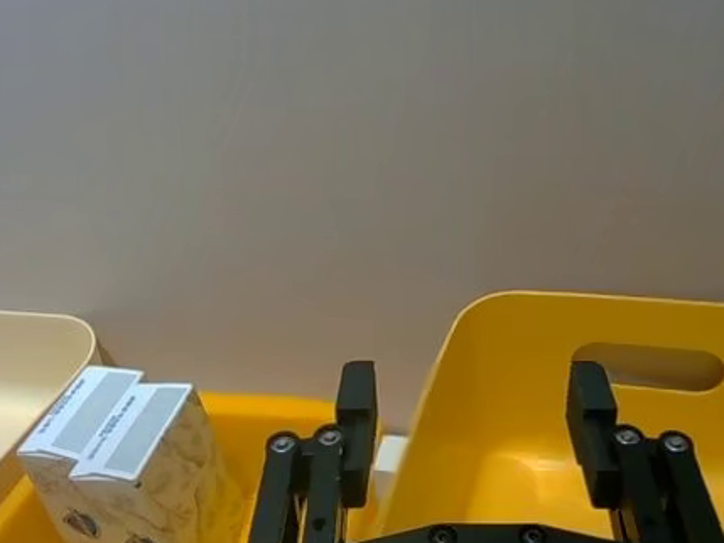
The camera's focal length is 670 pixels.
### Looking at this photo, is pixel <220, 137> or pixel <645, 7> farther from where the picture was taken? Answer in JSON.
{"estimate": "pixel <220, 137>"}

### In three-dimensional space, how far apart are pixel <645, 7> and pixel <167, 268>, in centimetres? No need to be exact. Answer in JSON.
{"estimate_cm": 30}

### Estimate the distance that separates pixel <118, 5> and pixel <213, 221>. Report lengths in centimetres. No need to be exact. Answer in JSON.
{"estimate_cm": 12}

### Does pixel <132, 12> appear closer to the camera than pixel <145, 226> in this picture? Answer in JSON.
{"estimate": true}

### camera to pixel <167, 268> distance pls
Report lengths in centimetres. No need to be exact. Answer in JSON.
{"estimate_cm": 42}

